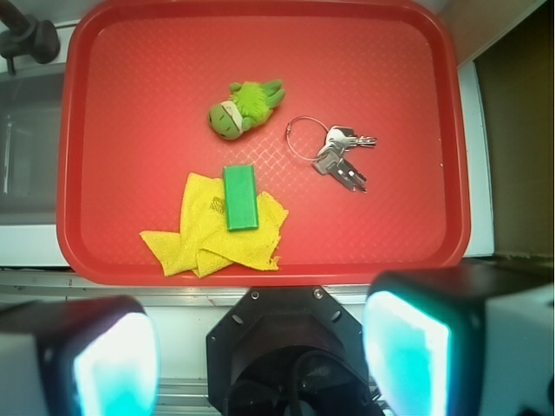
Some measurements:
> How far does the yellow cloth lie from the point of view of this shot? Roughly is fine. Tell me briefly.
It's roughly 27cm from the lens.
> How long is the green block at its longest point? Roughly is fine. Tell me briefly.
About 6cm.
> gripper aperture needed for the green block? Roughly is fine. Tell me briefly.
Just about 3cm.
